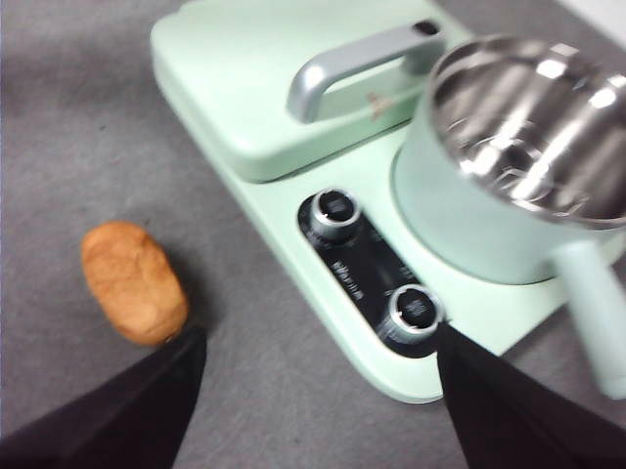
Give the vector from the gripper fingertips to the lid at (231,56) in m, in the camera frame with x right, y down, z forward.

-0.069, -0.165, 0.215

If the gripper had to move its fingertip point to the potato, what x, y, z displacement in m along the camera axes (x right, y down, z forward) would that be?

-0.121, 0.003, 0.161

